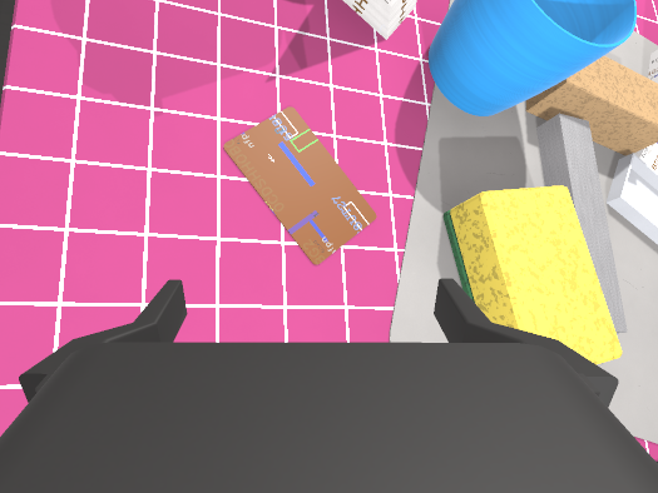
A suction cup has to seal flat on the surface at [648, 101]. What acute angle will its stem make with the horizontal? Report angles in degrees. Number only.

90

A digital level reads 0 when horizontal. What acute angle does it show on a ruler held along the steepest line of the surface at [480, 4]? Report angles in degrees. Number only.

85

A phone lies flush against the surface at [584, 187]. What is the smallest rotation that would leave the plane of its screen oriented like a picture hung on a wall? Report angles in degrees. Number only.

90

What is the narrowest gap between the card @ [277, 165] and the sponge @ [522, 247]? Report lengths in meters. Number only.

0.048

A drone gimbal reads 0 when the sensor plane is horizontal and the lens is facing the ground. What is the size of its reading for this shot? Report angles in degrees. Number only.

29

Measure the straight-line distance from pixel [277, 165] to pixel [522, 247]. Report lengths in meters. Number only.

0.146

